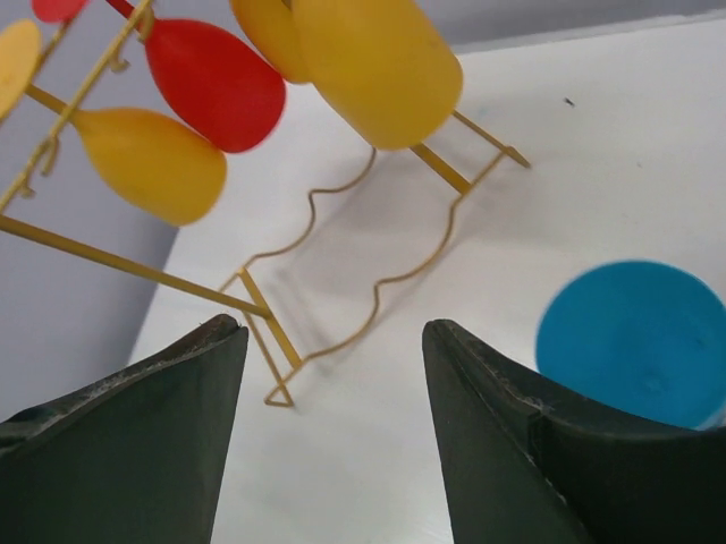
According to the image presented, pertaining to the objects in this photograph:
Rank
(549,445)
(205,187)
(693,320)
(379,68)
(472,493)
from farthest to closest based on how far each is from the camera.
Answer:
(205,187) → (379,68) → (693,320) → (472,493) → (549,445)

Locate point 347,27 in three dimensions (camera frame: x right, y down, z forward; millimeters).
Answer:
(-8, -130, 258)

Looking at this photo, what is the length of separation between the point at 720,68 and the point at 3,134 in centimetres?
75.1

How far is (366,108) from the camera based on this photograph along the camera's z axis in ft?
0.959

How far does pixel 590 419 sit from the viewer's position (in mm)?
75

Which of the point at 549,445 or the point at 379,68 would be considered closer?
the point at 549,445

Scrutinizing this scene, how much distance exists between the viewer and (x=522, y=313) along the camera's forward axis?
1.385ft

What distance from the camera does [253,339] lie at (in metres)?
0.585

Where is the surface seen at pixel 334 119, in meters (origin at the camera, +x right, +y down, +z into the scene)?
(-0.038, -0.196, 0.627)

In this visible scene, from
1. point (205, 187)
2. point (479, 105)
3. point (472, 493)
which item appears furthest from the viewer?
point (479, 105)

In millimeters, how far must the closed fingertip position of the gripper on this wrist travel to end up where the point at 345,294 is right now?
381

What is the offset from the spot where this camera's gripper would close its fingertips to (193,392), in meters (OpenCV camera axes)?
(-0.027, 0.008, -0.047)

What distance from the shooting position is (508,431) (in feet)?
0.265

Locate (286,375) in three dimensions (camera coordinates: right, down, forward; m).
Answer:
(-0.085, 0.115, 0.539)

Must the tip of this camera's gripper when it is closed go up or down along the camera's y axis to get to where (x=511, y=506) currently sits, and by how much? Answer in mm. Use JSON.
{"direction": "down", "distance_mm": 20}

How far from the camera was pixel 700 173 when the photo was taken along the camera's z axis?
383 mm

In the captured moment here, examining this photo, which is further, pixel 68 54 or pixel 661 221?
pixel 68 54

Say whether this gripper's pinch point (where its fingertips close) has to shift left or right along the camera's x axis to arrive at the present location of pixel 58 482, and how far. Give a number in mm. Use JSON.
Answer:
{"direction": "left", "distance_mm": 26}

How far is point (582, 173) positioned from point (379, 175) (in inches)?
8.45

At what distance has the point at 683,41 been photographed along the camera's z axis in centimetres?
42.2

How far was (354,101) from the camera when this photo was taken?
11.41 inches

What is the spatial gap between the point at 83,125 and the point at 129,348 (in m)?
0.505

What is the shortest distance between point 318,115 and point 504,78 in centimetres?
24.9

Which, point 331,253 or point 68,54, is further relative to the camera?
point 68,54

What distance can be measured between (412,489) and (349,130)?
0.409m

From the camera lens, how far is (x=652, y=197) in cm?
39.6

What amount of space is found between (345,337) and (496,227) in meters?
0.187
